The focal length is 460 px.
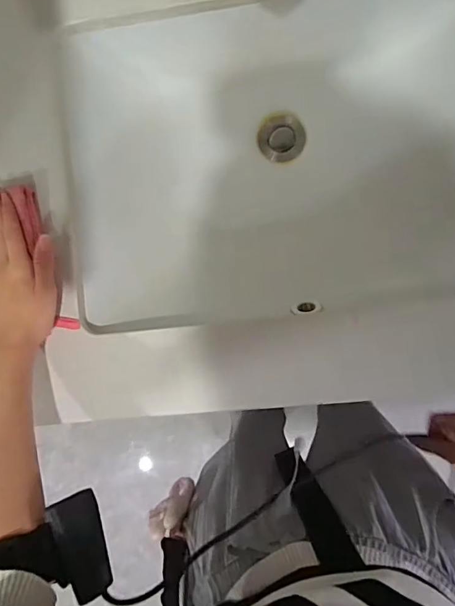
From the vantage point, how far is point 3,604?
0.290 m

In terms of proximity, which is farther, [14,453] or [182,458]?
[182,458]

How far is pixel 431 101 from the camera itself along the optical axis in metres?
0.491

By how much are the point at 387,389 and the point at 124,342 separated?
0.956 feet

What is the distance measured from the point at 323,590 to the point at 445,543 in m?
0.168

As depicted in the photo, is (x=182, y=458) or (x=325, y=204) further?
(x=182, y=458)

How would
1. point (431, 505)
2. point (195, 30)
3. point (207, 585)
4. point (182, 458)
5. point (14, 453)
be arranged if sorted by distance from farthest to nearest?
point (182, 458), point (195, 30), point (431, 505), point (207, 585), point (14, 453)

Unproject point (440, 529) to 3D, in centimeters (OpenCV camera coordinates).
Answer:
(20.4, 21.7, 45.1)

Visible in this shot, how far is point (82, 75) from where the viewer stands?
491 mm

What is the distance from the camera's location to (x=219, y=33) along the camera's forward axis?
534mm

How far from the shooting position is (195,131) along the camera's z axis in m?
0.565

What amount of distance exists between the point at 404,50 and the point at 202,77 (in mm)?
227

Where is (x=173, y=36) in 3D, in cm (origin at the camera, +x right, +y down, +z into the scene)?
(-6.2, -30.6, 52.4)

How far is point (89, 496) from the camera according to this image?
35.0 cm

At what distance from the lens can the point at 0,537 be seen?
0.324 metres

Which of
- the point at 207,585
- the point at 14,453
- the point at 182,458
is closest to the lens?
the point at 14,453

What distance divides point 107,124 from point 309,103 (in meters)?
0.241

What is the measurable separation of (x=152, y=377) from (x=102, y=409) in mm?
57

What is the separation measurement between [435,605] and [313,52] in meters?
0.550

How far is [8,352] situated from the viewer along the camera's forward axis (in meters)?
0.394

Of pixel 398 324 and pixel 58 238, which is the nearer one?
pixel 58 238

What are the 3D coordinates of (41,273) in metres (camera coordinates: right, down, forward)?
(-0.168, -0.026, 0.413)

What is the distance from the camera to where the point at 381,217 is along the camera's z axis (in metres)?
0.530
